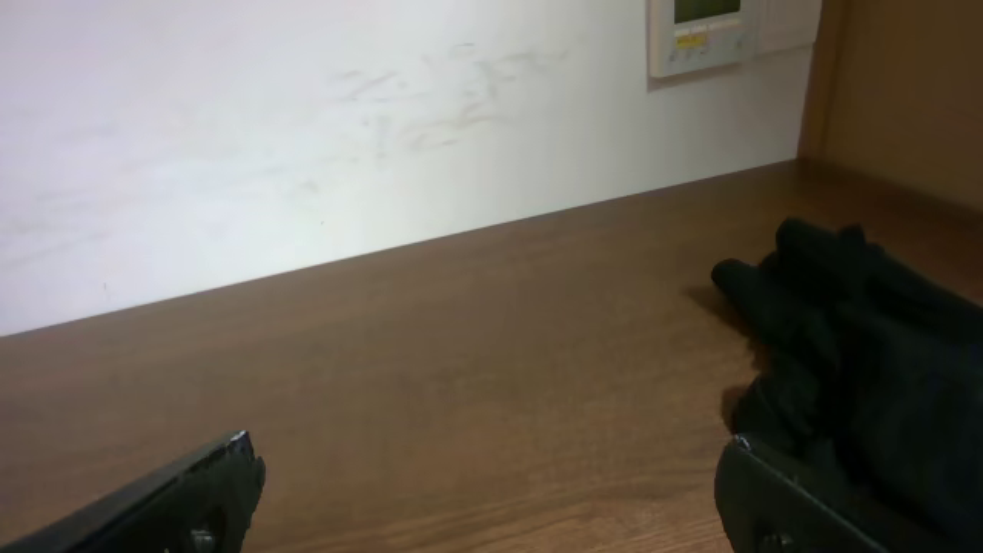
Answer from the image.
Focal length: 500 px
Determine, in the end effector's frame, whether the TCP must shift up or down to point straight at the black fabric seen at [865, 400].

down

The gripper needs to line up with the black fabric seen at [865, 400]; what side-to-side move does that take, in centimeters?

right 20.2 cm

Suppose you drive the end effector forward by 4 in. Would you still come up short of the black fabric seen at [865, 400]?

yep

